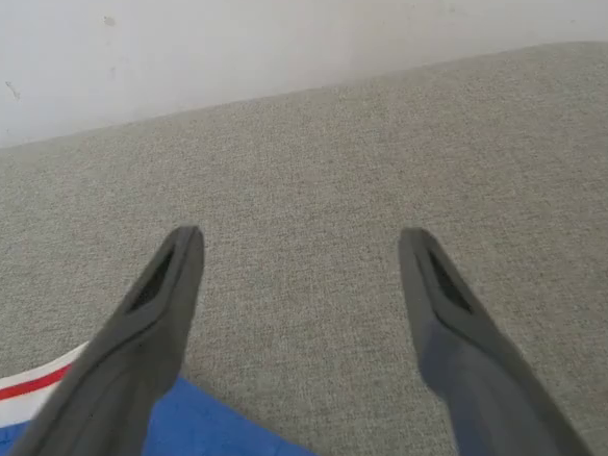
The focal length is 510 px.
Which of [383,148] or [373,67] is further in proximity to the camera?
[373,67]

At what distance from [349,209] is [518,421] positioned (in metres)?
0.20

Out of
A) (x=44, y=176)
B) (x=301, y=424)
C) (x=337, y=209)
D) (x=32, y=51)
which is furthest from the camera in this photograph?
(x=32, y=51)

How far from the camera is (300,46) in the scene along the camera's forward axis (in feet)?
1.55

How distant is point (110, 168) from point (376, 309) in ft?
0.70

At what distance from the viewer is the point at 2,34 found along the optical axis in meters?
0.45

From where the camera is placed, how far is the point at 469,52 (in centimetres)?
48.8

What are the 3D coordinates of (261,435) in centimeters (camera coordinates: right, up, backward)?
(-1.5, -7.2, -18.6)

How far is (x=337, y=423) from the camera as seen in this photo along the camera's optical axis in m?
0.19

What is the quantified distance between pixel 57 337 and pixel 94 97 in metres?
0.33

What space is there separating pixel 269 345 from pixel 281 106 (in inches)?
7.89

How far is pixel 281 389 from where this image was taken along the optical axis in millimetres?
204

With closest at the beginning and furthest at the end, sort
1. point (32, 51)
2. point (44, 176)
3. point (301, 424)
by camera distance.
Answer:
point (301, 424)
point (44, 176)
point (32, 51)

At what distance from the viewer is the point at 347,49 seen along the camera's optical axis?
0.48 m

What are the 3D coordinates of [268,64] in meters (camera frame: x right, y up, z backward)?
(-0.036, 0.158, -0.483)

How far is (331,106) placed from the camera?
35.8 cm

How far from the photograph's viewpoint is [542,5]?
459 mm

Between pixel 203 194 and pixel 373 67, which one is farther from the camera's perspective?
pixel 373 67

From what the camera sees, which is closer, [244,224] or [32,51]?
[244,224]

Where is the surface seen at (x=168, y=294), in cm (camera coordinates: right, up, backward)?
(-2.4, -1.1, -9.1)

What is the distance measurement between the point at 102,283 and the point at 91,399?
200mm

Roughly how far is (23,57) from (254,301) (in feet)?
1.27

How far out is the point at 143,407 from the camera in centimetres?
8.1
